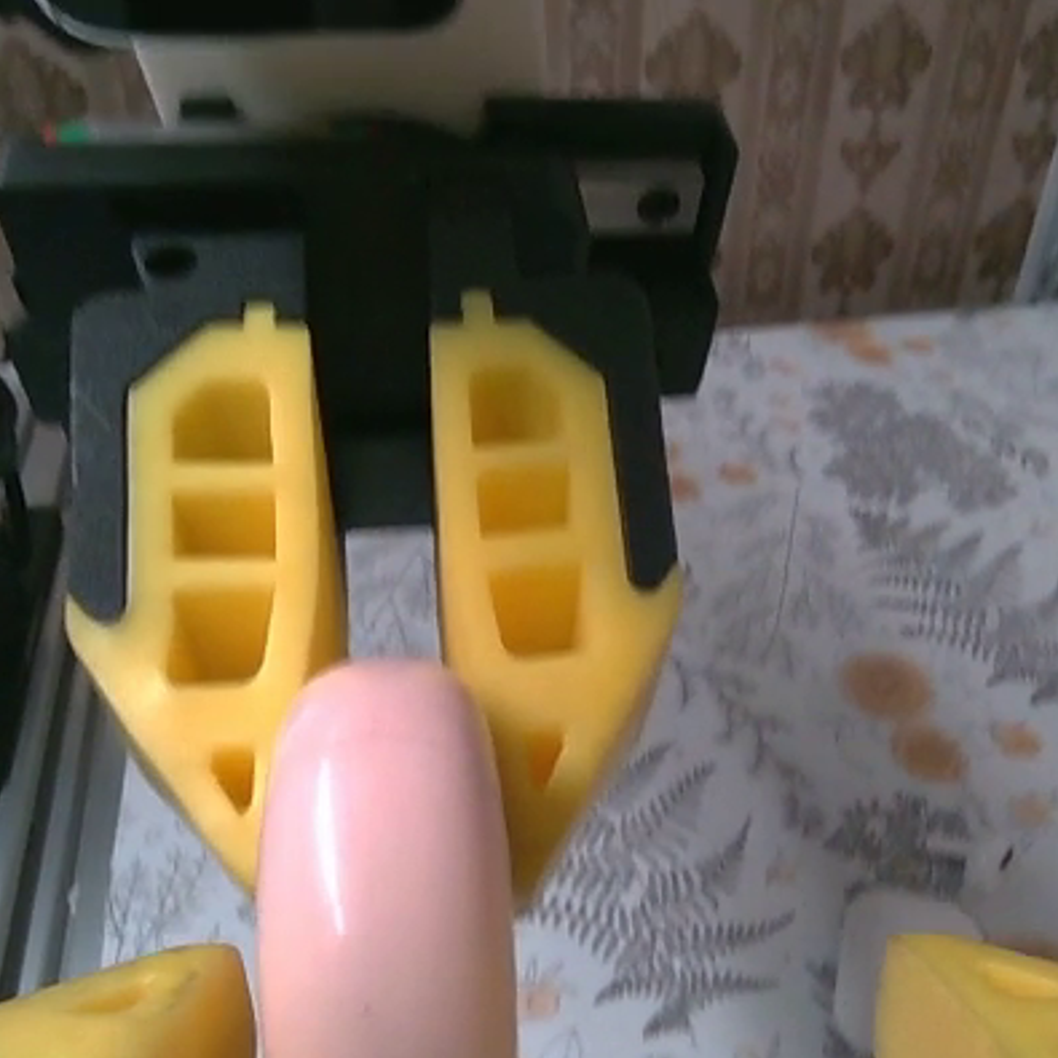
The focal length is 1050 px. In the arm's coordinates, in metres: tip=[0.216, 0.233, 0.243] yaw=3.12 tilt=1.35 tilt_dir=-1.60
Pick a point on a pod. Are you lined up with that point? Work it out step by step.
Pod: at (389, 928)
Spot straight below the gripper: (564, 989)
Gap right in the picture ≈ -0.014 m
Gap up in the picture ≈ -0.004 m
Picture right, in the arm's axes = (cos(yaw), sin(yaw)) = (cos(3.12), sin(3.12)) = (-1.000, 0.022)
Picture up, in the arm's axes = (-sin(yaw), cos(yaw)) = (-0.022, -1.000)
Move = gap right × picture right + gap up × picture up = -0.014 × (-1.000, 0.022) + (-0.004) × (-0.022, -1.000) = (0.014, 0.004) m
Target = tip + move = (0.216, 0.233) + (0.014, 0.004) = (0.230, 0.237) m
Distance to move = √(0.014² + 0.004²) = 0.015 m
Lined up (within 0.02 m)? 0.015 < 0.02, so yes
